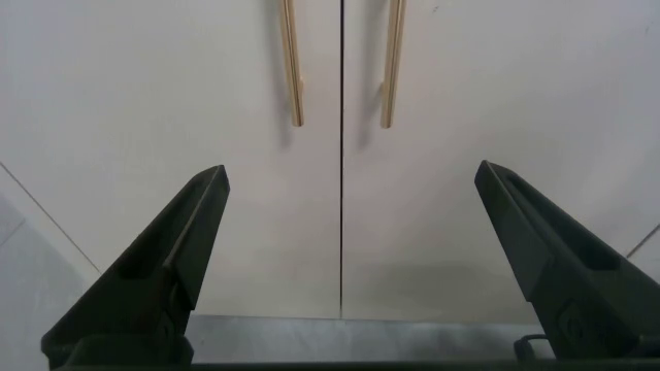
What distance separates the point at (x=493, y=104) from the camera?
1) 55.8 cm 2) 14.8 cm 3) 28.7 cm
3
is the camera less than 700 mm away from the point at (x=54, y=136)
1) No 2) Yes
2
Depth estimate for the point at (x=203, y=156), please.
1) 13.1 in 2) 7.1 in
1
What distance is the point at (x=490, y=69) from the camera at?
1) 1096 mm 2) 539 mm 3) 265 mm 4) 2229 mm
3
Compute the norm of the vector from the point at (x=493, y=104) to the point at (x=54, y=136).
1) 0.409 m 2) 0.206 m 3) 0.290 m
1
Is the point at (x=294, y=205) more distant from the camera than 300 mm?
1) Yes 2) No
1
